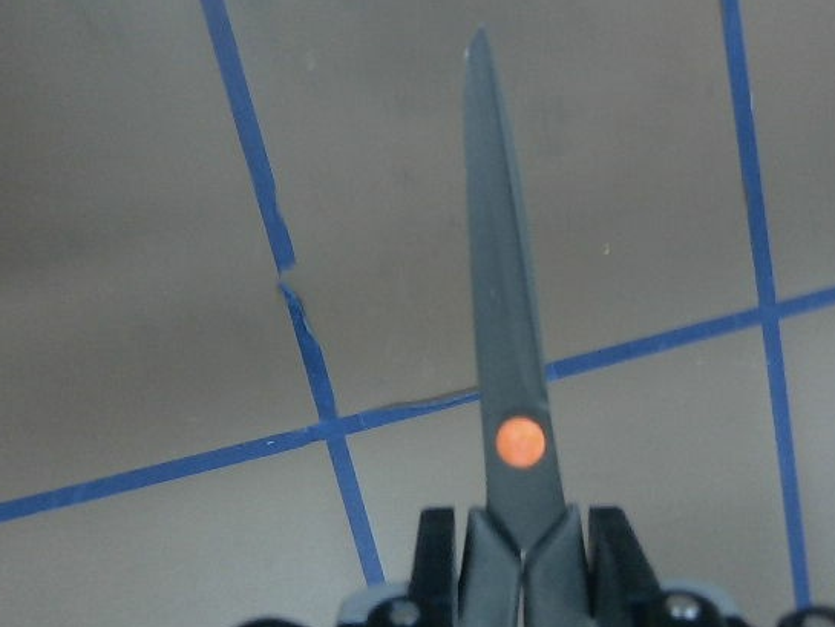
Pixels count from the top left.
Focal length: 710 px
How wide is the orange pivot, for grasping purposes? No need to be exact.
about 0.01 meters

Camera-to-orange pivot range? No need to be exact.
about 0.14 meters

